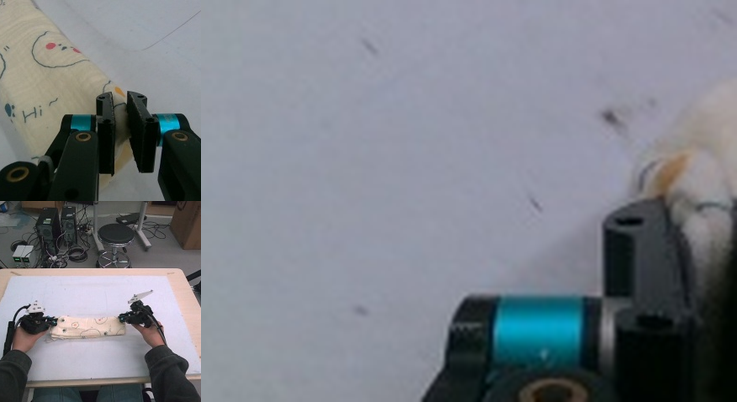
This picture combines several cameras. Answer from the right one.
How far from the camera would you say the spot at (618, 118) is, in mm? Approximately 173mm.
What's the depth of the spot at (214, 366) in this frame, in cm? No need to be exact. Approximately 15cm.
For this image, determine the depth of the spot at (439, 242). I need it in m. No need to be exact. Approximately 0.16m.
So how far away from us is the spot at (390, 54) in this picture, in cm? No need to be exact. Approximately 19cm.
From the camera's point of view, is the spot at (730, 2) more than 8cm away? Yes.
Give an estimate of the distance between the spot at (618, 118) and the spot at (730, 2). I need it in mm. Approximately 47mm.
